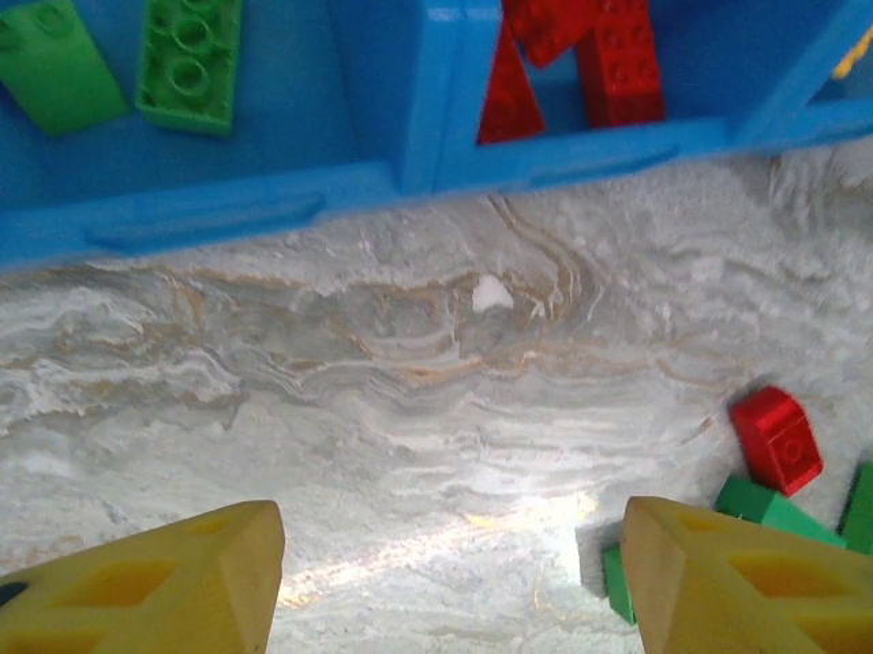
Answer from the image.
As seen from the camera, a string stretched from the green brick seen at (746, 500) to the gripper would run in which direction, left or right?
left
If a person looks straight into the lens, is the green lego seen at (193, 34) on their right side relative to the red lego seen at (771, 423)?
yes
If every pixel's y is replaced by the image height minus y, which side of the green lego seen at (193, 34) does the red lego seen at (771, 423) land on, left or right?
right
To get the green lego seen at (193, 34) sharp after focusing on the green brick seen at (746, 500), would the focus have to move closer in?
yes
